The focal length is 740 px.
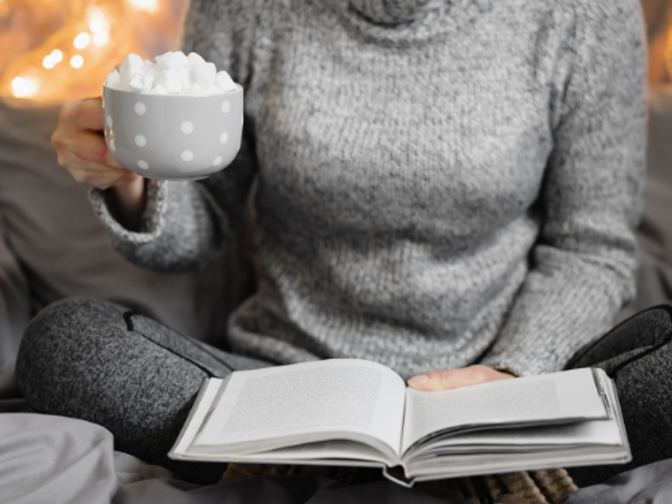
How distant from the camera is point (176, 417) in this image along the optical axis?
2.45 ft

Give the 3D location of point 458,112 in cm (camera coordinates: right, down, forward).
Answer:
(14, -16, 85)

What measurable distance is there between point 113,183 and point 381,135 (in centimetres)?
30

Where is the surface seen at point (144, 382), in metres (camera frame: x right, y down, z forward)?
(-0.19, 0.13, 0.75)

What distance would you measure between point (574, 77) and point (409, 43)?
0.20 metres

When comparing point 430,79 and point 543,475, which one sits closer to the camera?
point 543,475

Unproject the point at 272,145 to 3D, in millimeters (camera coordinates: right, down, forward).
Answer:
(-75, -125, 881)

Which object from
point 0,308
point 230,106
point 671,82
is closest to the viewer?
point 230,106

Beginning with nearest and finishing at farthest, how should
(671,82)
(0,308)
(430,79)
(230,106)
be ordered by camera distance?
(230,106) → (430,79) → (0,308) → (671,82)

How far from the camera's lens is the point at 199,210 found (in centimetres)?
95

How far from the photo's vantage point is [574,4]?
85cm

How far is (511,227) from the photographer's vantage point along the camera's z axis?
956 millimetres

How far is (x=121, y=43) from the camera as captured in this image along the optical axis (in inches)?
53.5

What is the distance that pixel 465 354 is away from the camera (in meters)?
0.92

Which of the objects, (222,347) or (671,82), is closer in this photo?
(222,347)

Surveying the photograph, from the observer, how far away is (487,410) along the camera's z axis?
63 cm

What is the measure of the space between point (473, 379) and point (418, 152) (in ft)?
0.86

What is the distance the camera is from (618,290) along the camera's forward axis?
925mm

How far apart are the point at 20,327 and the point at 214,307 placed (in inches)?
10.4

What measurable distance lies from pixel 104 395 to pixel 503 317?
1.63ft

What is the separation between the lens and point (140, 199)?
863 mm

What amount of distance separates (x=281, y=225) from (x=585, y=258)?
0.39 m

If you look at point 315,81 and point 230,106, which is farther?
point 315,81
